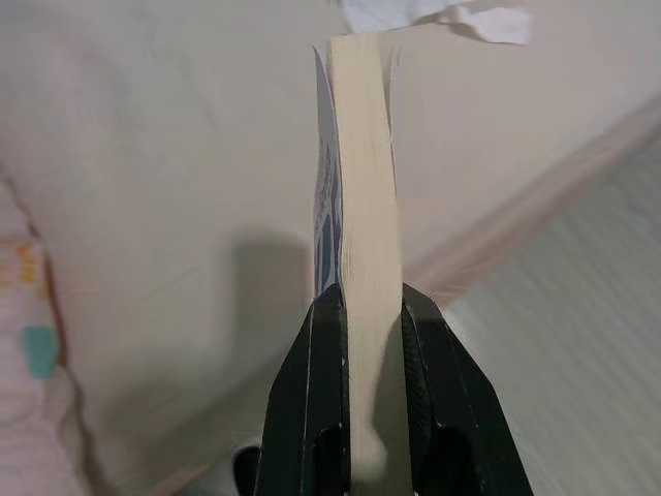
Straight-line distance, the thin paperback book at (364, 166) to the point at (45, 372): 281 millimeters.
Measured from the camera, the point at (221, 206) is 325 millimeters away.
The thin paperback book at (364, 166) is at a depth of 107 millimeters.
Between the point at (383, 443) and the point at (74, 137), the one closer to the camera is the point at (383, 443).
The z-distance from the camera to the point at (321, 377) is 70 millimeters.
